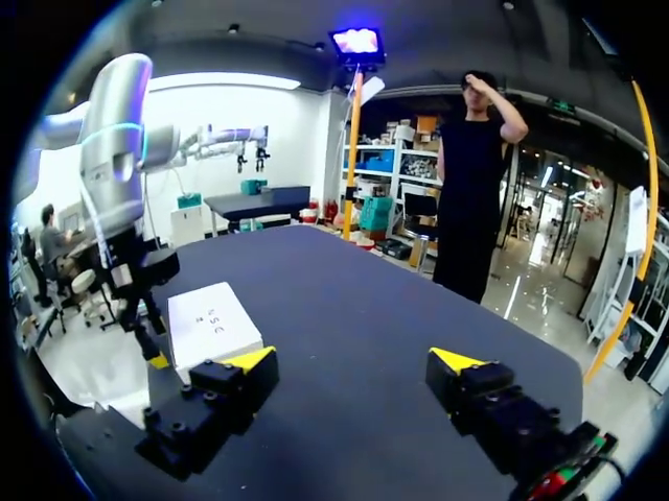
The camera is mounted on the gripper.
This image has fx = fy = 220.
* **the spot at pixel (358, 197) / the spot at pixel (246, 194) distance (cm):** 176
* **depth to the spot at pixel (417, 87) (cm):** 234
* **range to the box at (214, 317) (cm):** 31
* **estimated depth of the spot at pixel (349, 125) (cm):** 324
* **viewer distance to the spot at pixel (358, 197) (cm):** 328
